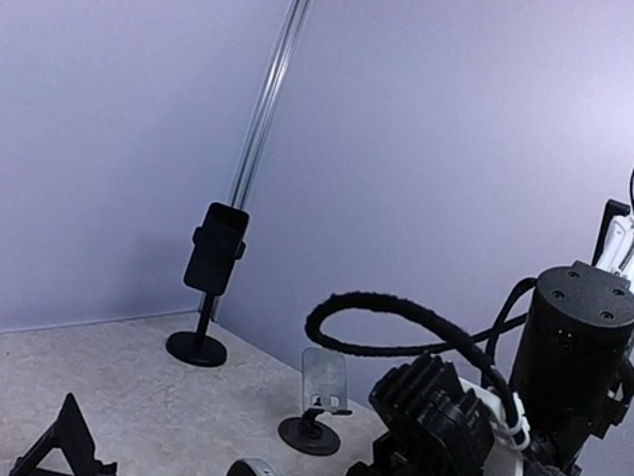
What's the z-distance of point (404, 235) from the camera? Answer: 87.9 cm.
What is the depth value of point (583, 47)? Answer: 71.1 cm.
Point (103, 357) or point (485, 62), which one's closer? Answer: Point (103, 357).
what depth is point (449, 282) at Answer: 83.0 cm.
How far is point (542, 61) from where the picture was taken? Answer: 75.2 cm.
